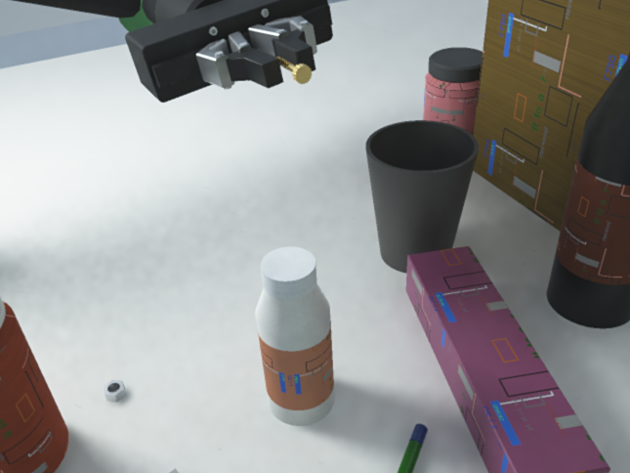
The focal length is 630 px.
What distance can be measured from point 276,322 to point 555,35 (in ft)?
1.024

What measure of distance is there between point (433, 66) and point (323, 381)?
13.57 inches

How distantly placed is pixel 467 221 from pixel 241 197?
21.2 cm

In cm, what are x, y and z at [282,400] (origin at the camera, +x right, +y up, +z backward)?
(-1.9, -9.9, -37.5)

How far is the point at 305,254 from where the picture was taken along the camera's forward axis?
0.343 metres

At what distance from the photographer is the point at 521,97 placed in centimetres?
53.0

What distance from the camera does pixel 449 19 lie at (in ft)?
3.279

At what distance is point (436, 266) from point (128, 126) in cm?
45.9

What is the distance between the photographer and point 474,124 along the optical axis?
0.609 metres

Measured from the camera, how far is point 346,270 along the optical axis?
1.666ft

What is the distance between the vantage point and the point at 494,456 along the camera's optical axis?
1.115 ft

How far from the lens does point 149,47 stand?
354 mm

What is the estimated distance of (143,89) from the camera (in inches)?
33.15

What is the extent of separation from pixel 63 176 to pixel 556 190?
19.15 inches

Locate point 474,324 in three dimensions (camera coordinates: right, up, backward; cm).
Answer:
(10.1, -5.6, -40.0)

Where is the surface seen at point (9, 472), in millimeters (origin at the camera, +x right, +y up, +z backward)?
(-167, -129, -334)

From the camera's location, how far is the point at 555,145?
51.0 centimetres

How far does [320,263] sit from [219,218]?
11.9 centimetres
